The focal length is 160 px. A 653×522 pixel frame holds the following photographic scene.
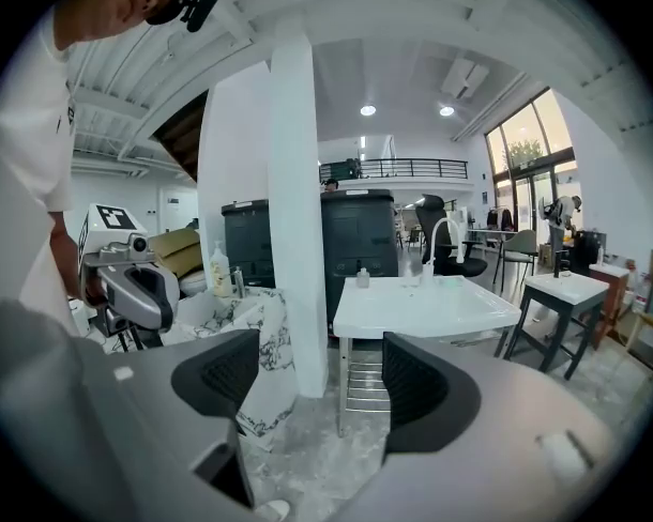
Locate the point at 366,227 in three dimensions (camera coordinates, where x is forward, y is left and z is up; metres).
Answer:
(0.988, -0.253, 0.211)

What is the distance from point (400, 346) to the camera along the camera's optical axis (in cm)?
7.0

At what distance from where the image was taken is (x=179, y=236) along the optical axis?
49.85 inches

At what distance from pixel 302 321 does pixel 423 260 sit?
1.345 meters

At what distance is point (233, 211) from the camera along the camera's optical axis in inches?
41.50

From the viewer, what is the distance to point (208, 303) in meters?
0.771

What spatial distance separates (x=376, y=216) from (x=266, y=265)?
82.0cm

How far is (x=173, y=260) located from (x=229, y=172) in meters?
0.995

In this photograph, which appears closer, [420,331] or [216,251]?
[420,331]

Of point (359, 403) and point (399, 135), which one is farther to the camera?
point (399, 135)

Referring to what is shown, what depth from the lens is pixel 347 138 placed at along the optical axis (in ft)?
16.142

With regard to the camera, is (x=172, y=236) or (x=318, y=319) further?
(x=172, y=236)

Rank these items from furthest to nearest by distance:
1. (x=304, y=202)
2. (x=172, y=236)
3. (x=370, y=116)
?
(x=370, y=116) > (x=172, y=236) > (x=304, y=202)

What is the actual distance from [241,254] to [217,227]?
0.419 metres

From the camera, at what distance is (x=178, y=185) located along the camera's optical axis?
2786 millimetres

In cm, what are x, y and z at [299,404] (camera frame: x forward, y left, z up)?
(85.0, 17.2, -94.7)

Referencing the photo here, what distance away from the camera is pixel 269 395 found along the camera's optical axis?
1.994 ft

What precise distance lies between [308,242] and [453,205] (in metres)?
6.640

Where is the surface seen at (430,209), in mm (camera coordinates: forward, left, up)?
(1535, -1131, 556)

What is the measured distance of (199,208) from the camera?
43.69 inches

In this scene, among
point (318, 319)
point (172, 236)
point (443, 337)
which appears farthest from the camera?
point (172, 236)

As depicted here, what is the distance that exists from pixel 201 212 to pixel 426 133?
6.927 meters

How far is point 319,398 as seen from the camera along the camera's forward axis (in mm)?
892
